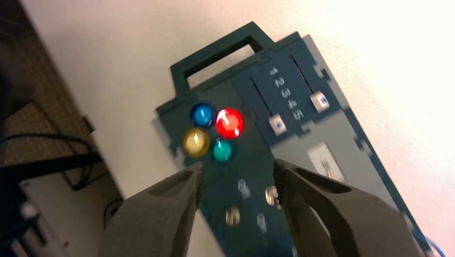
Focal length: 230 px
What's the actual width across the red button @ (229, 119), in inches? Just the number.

1.3

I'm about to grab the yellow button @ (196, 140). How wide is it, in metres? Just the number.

0.030

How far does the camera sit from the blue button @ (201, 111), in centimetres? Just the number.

26.5

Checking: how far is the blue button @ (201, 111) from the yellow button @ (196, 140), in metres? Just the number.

0.035

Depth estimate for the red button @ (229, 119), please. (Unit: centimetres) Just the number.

26.6

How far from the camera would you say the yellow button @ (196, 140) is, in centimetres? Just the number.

26.6

